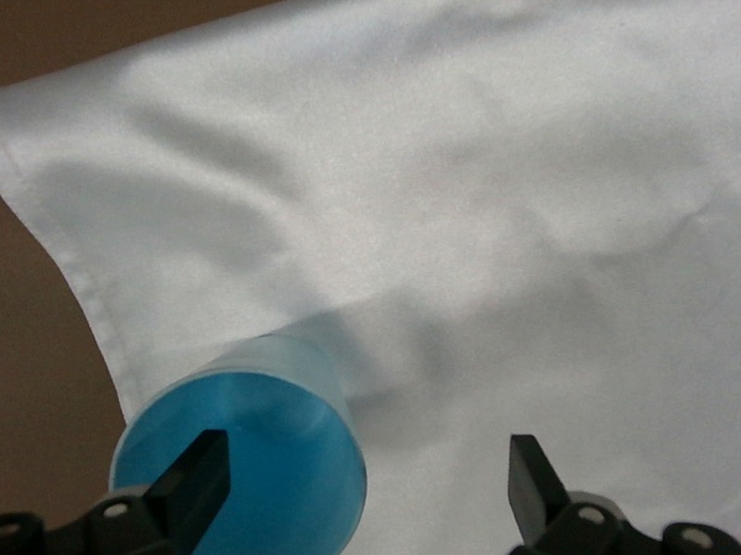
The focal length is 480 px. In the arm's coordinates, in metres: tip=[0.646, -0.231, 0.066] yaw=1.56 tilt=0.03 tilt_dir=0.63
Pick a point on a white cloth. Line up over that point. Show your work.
White cloth: at (515, 179)
Where the gripper would land: (375, 389)
Error right in the image ≈ 0.065 m
Error up in the image ≈ 0.098 m
Image right, in the arm's axes = (cos(yaw), sin(yaw)) = (cos(1.56), sin(1.56)) = (0.011, 1.000)
Image up, in the arm's axes = (-sin(yaw), cos(yaw)) = (-1.000, 0.011)
Move = error right × image right + error up × image up = 0.065 × (0.011, 1.000) + 0.098 × (-1.000, 0.011) = (-0.097, 0.066) m
New position = tip + move = (0.646, -0.231) + (-0.097, 0.066) = (0.549, -0.165) m
Length of the move = √((-0.097)² + 0.066²) = 0.117 m
Lined up already (within 0.02 m)? 0.117 ≥ 0.02, so no
